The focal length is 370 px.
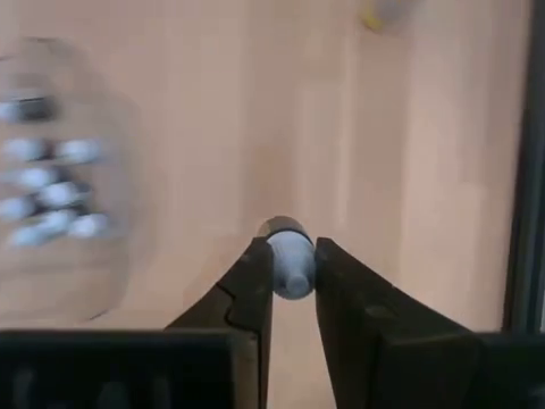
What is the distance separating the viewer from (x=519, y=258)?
0.32 meters

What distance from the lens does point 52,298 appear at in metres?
0.32

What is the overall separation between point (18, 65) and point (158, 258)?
199 mm

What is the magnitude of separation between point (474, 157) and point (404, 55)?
0.10 m

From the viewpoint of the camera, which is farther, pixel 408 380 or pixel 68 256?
pixel 68 256

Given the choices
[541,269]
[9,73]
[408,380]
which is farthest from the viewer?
[541,269]

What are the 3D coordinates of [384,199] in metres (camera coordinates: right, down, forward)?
(0.095, -0.004, 0.320)

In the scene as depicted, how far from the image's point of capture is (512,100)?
316 mm

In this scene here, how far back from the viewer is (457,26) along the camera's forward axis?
1.013 ft

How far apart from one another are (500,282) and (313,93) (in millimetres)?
232

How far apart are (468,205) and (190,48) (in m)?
0.27

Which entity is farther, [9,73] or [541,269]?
[541,269]

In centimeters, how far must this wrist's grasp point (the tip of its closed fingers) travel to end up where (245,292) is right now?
3.8

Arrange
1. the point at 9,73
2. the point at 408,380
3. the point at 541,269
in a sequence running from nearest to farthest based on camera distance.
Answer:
the point at 408,380 → the point at 9,73 → the point at 541,269

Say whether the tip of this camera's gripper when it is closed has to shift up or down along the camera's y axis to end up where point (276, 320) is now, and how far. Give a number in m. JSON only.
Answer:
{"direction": "down", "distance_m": 0.084}

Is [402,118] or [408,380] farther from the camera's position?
[402,118]

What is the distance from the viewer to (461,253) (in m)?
0.33

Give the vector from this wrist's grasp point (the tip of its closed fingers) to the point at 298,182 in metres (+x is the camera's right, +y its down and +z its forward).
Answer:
(0.015, -0.038, 0.206)

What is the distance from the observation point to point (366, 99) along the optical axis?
31.1 centimetres

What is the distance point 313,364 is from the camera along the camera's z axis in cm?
33.2

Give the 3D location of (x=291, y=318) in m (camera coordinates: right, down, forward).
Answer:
(0.016, 0.101, 0.327)

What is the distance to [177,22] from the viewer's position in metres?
0.30

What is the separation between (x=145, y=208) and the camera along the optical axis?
312 mm

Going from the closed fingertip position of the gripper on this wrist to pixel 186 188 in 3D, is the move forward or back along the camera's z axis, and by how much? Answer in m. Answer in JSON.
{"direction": "forward", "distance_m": 0.203}

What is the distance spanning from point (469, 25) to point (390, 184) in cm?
14.5

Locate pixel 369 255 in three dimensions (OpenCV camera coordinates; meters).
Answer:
(0.084, 0.044, 0.324)
